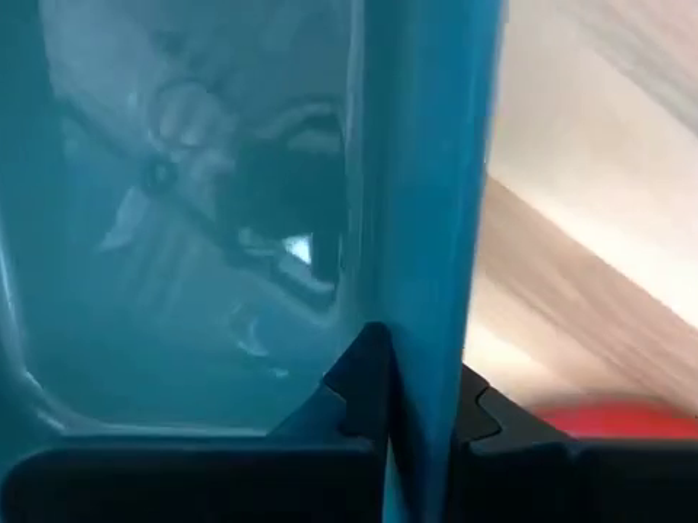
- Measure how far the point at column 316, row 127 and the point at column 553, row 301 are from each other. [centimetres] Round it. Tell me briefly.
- Looks like 10 centimeters.
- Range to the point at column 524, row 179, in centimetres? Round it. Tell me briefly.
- Around 14 centimeters.
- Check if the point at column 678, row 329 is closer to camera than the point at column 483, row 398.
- no
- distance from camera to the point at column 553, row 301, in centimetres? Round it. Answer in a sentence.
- It's 16 centimeters away.
